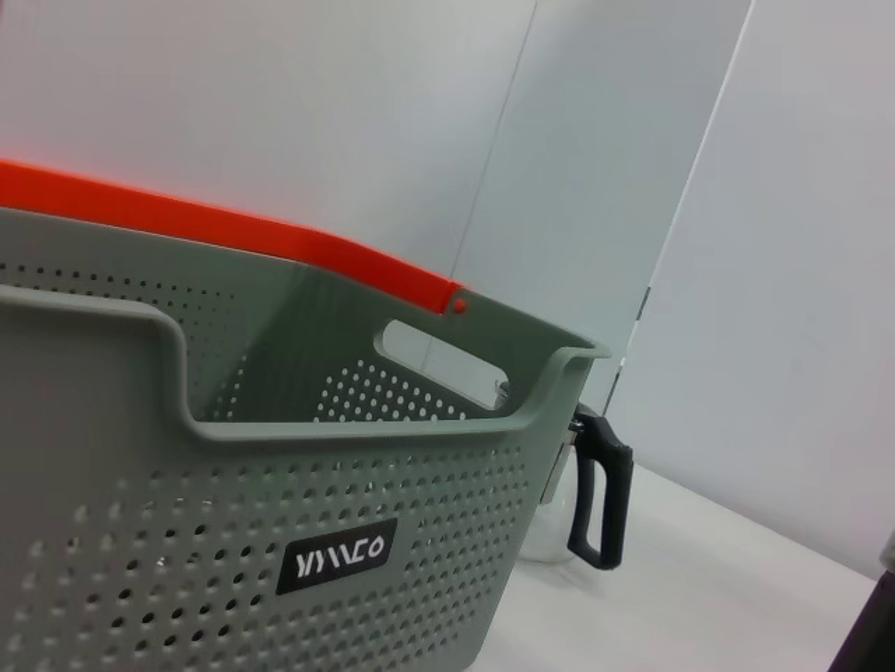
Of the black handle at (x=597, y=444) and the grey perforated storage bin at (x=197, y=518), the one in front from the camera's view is the grey perforated storage bin.
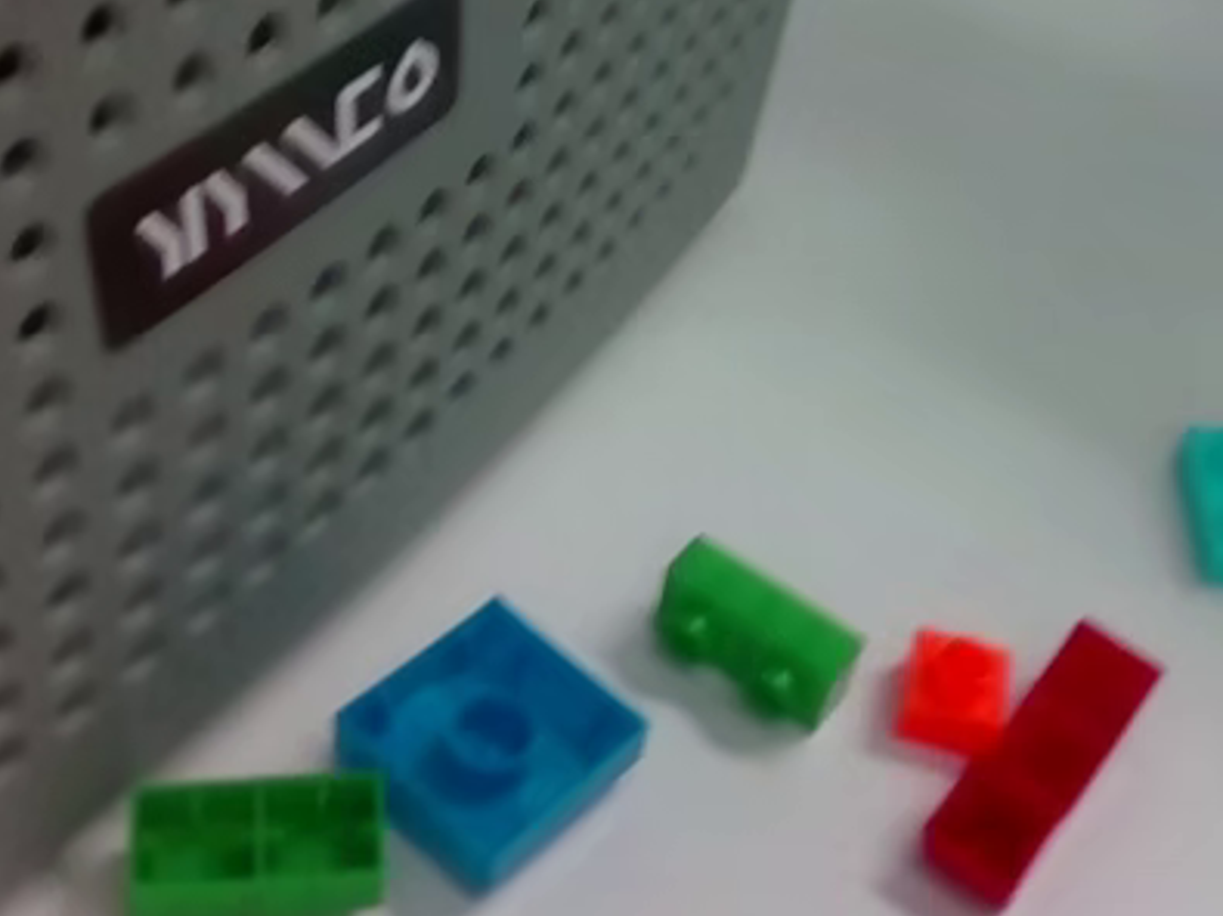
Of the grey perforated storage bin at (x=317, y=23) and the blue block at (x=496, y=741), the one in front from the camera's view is the grey perforated storage bin.
